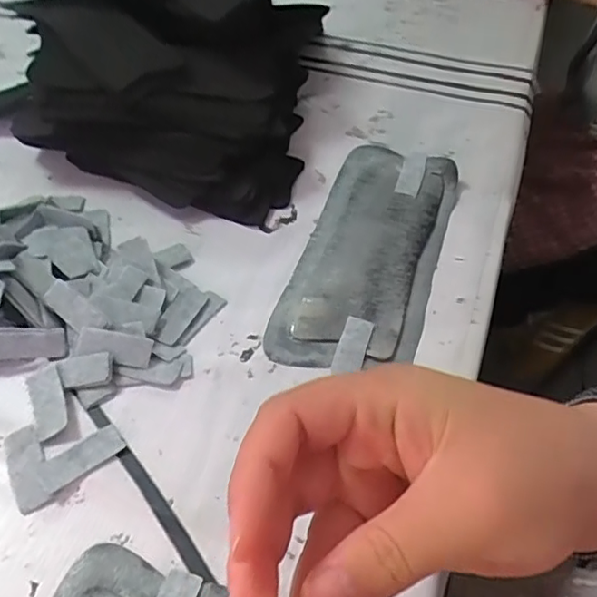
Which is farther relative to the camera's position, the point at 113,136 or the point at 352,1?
the point at 352,1

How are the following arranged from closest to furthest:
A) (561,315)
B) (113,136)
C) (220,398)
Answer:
1. (220,398)
2. (113,136)
3. (561,315)

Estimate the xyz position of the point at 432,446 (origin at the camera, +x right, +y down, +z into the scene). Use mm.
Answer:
(42, 47, 181)

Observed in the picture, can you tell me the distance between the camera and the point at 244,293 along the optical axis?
0.41 meters

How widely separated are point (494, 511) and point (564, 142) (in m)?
0.78

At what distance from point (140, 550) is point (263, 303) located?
177 millimetres

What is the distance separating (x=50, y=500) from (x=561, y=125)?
81.3 centimetres

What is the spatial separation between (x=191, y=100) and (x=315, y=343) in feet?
0.75

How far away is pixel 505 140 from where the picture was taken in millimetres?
558

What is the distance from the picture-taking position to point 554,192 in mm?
803

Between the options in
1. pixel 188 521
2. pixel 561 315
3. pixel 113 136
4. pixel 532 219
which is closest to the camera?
pixel 188 521

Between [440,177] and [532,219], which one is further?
[532,219]

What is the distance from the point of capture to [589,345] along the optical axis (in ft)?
2.98

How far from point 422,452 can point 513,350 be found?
1052 millimetres

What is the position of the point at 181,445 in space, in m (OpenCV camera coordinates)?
(-0.068, 0.085, 0.333)

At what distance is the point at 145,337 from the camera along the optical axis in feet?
1.20

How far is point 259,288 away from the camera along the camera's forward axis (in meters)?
0.42

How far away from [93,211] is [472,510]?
0.40m

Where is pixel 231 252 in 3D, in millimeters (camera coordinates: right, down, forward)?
(-52, -35, 443)

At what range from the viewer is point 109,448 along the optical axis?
32.9 centimetres

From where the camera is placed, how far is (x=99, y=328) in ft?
1.20

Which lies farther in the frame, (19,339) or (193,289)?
(193,289)

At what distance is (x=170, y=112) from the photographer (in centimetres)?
45.5
